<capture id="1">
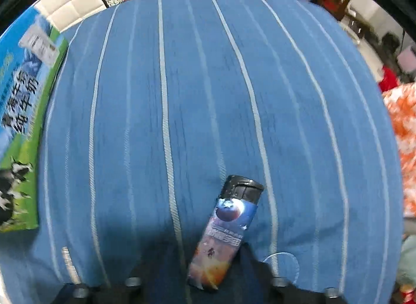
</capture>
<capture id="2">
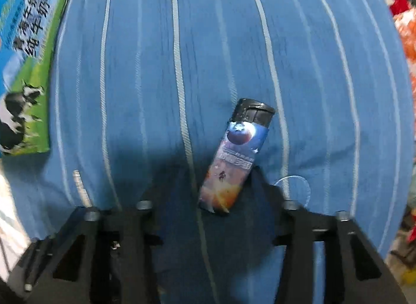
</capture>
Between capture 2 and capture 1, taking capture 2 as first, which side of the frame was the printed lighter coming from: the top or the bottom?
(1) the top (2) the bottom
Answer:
(1) the top
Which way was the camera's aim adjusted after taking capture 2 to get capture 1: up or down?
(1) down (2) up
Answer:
(2) up
